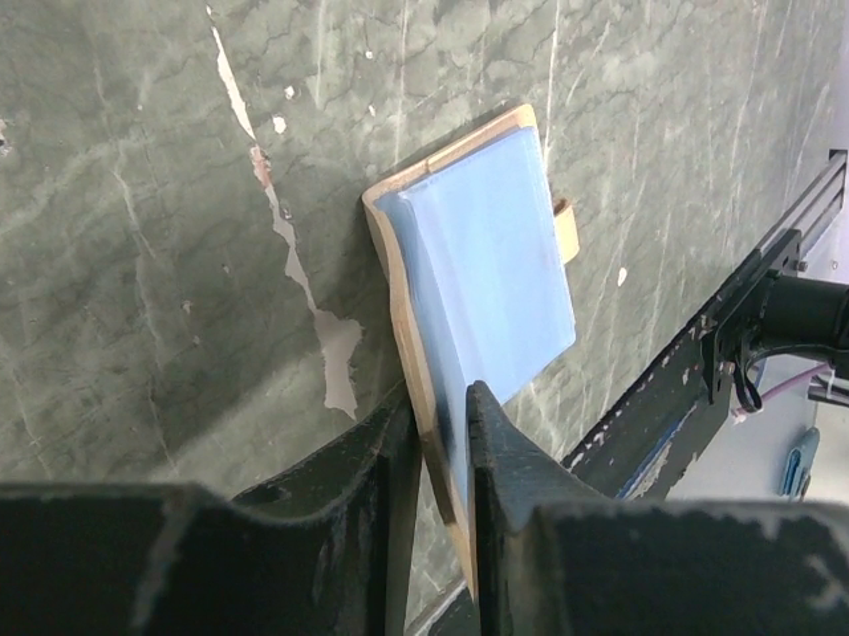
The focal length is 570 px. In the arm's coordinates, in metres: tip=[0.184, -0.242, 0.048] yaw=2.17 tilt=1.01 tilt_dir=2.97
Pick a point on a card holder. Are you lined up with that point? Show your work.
Card holder: at (491, 265)
Spot straight below the gripper: (342, 354)
Offset right in the picture ≈ 0.051 m
Offset up in the picture ≈ 0.025 m
Picture right, in the arm's axes = (cos(yaw), sin(yaw)) = (cos(2.17), sin(2.17)) = (-0.564, 0.826)
Picture up, in the arm's axes = (-sin(yaw), cos(yaw)) = (-0.826, -0.564)
Move = offset right · picture right + offset up · picture up = 0.051 · (-0.564, 0.826) + 0.025 · (-0.826, -0.564) = (-0.049, 0.028) m
Target = tip + move = (0.184, -0.242) + (-0.049, 0.028) = (0.135, -0.214) m
Length of the move = √((-0.049)² + 0.028²) = 0.056 m
Lined up (within 0.02 m)? 0.056 ≥ 0.02, so no
